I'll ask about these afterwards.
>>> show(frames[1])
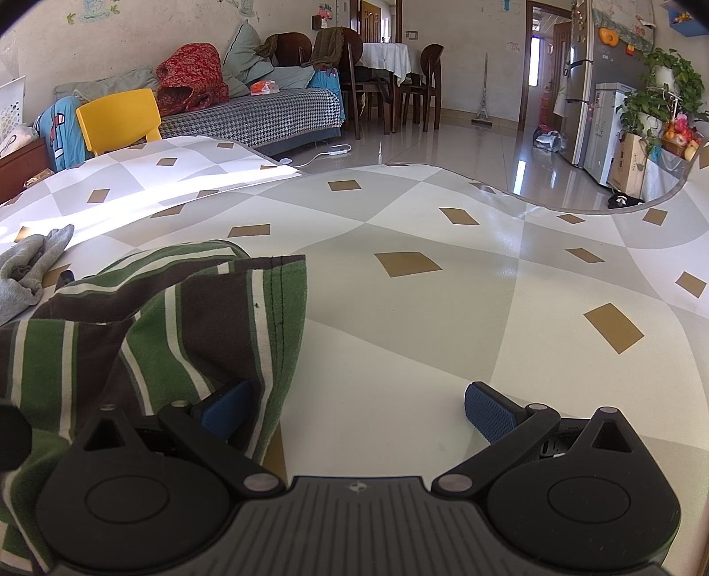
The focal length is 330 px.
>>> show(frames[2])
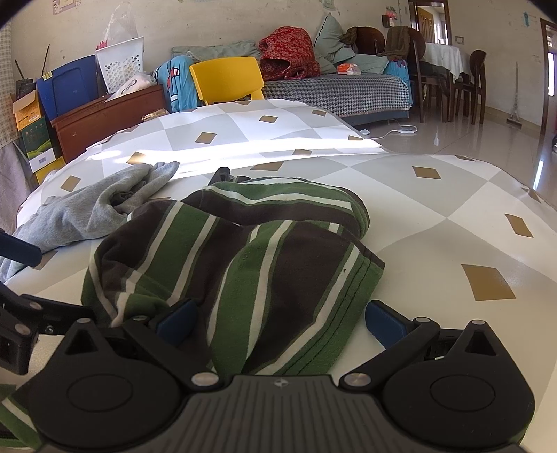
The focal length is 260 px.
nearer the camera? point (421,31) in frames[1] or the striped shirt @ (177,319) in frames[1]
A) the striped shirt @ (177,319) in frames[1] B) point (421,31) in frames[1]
A
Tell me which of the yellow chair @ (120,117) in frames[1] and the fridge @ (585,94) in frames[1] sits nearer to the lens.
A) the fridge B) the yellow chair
B
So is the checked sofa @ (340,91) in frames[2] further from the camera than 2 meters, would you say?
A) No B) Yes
A
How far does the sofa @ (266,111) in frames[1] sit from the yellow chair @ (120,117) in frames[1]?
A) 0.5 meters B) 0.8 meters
B
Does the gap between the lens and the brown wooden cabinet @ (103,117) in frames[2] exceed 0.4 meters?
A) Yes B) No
A
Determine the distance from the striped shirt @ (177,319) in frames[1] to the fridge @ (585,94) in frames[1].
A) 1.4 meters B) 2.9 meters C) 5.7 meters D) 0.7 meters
B
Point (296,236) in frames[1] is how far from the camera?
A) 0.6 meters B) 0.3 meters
B
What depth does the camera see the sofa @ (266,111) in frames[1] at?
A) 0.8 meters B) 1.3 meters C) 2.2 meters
B
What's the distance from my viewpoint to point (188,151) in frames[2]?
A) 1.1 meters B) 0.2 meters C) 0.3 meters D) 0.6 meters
D
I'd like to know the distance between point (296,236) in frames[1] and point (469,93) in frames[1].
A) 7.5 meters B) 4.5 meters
B
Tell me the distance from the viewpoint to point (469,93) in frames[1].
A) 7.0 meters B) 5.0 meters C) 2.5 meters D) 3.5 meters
D
